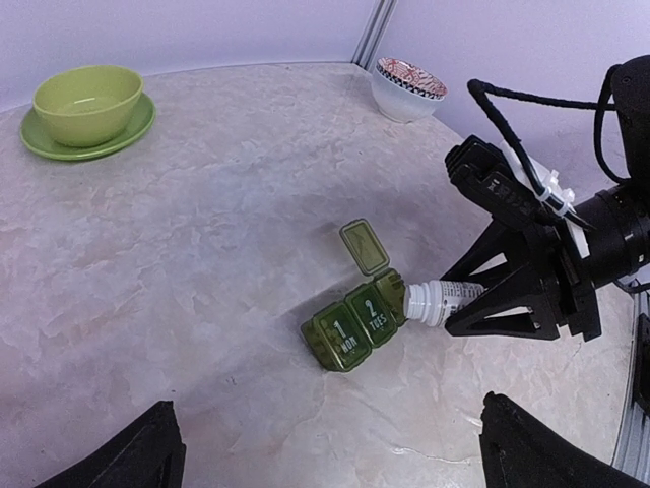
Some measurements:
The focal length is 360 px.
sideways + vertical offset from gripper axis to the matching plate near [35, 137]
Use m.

It's 0.285 m left and 0.067 m up in the gripper's frame.

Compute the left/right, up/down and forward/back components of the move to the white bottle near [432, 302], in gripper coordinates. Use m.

In the end effector's own frame, reaching the white bottle near [432, 302] takes a move of 0.072 m right, 0.052 m down and 0.132 m forward.

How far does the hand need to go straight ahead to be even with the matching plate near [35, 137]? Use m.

0.217 m forward.

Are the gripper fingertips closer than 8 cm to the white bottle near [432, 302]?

no

